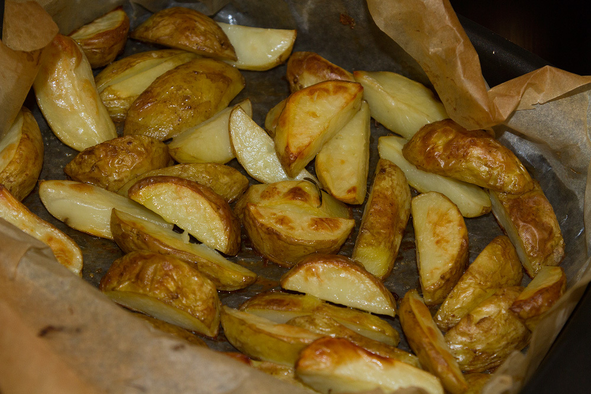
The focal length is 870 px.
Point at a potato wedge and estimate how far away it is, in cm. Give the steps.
Location: (90, 206)
Endpoints: (39, 194), (173, 225)
Apparent span = √((173 − 39)² + (225 − 194)²) = 138 px
Physical span ≈ 7.2 cm
Depth = focal length × physical span / apparent span = 870 × 7.2 / 138 = 45.4 cm
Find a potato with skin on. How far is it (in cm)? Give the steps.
Location: (467, 157)
Endpoints: (412, 138), (532, 181)
Apparent span = √((532 − 412)² + (181 − 138)²) = 127 px
Physical span ≈ 6.8 cm
Depth = focal length × physical span / apparent span = 870 × 6.8 / 127 = 46.6 cm
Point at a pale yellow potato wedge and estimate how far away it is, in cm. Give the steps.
Location: (179, 249)
Endpoints: (110, 221), (252, 283)
Apparent span = √((252 − 110)² + (283 − 221)²) = 155 px
Physical span ≈ 7.8 cm
Depth = focal length × physical span / apparent span = 870 × 7.8 / 155 = 43.8 cm
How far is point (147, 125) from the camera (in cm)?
49.2
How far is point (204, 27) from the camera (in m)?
0.53
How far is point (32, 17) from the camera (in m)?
0.44
